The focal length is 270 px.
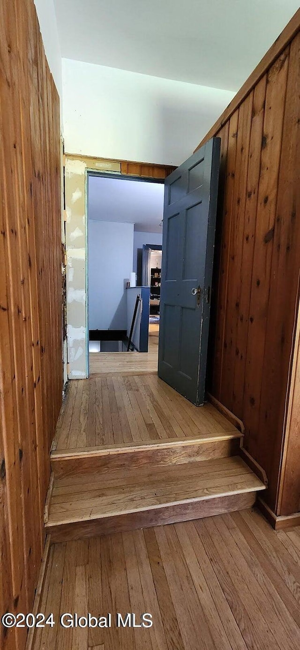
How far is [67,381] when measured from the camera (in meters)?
2.42

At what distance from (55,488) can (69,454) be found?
171mm

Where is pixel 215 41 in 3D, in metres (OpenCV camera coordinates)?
(0.48, -2.07, 1.94)

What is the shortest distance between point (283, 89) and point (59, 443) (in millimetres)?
2227

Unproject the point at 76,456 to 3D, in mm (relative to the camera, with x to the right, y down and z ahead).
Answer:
(-408, 731, 1475)

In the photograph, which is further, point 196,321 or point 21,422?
point 196,321

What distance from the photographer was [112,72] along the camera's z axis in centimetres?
221

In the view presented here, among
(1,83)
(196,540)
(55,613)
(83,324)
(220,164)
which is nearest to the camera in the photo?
(1,83)

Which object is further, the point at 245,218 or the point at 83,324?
the point at 83,324

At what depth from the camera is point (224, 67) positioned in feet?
7.16

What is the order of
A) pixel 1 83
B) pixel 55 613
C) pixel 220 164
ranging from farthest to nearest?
1. pixel 220 164
2. pixel 55 613
3. pixel 1 83

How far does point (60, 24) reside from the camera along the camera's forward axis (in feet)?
6.04

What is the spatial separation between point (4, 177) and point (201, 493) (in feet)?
5.29

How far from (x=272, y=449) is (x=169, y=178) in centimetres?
224

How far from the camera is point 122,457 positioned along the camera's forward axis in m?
1.54

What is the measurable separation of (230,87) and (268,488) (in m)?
3.22

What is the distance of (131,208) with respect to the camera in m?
4.87

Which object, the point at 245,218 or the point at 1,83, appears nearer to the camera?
the point at 1,83

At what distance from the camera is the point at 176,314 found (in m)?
2.33

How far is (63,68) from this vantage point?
2.13 meters

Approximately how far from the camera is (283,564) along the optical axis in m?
1.21

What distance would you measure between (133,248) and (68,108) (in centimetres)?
446

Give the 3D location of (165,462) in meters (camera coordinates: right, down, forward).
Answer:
(0.09, 0.84, 1.61)
